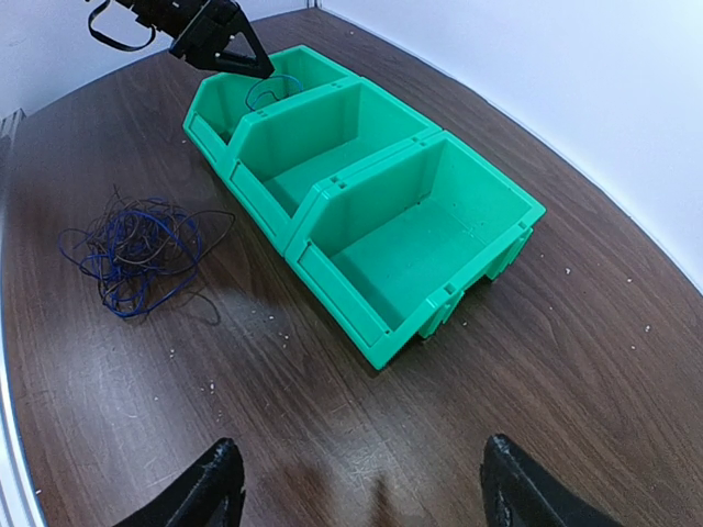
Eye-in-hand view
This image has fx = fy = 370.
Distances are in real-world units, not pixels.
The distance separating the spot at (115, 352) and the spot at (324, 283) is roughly 0.20 metres.
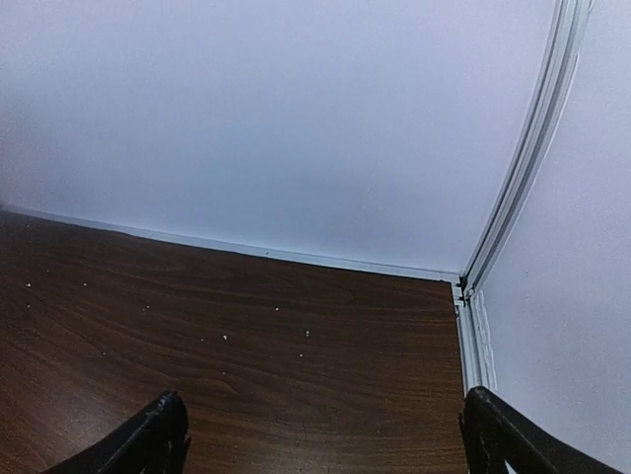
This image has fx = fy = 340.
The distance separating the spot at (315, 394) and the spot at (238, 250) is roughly 0.28 metres.
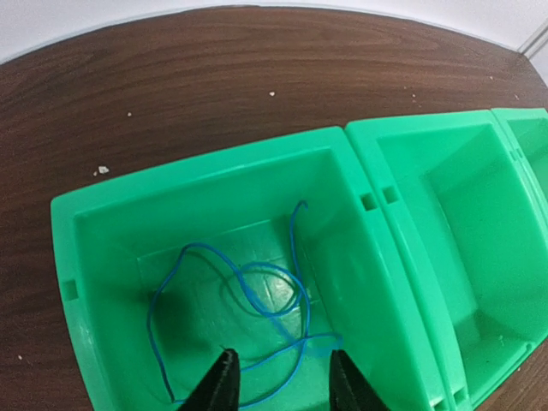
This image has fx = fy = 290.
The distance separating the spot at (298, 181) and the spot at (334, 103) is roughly 0.12 metres.
